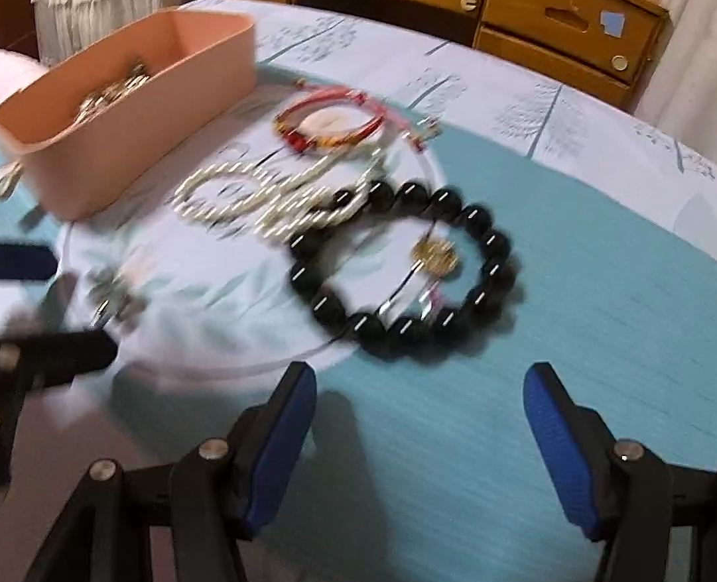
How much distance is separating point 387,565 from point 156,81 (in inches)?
9.09

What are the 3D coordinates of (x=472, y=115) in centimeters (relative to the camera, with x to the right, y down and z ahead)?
(7.1, -11.3, 23.8)

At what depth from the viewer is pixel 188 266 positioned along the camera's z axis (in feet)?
0.536

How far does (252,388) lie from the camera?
136mm

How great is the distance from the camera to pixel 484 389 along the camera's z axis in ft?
0.448

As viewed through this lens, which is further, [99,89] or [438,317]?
[99,89]

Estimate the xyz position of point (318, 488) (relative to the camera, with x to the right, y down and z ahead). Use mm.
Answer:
(-14, 62, 117)

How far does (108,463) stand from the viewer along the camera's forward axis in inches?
2.90

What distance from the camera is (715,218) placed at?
19.8 cm

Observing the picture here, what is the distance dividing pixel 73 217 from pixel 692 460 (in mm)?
311

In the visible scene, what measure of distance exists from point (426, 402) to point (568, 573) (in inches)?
3.16

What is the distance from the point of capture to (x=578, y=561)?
0.099m

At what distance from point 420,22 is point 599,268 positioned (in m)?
0.804

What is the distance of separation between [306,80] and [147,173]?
0.420 ft

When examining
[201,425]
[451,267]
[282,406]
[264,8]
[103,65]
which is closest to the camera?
[282,406]

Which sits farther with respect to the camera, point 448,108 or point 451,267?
point 448,108

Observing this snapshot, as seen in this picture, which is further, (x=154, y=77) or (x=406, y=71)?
(x=406, y=71)

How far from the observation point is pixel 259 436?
86 mm

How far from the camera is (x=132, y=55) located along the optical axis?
0.816 feet

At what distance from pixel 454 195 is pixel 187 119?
15.8 cm

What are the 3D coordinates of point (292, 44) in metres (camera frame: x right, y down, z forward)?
(-0.063, -0.204, 0.294)

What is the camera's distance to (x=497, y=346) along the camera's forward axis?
0.480 feet

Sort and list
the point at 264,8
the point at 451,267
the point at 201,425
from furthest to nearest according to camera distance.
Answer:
the point at 264,8, the point at 451,267, the point at 201,425
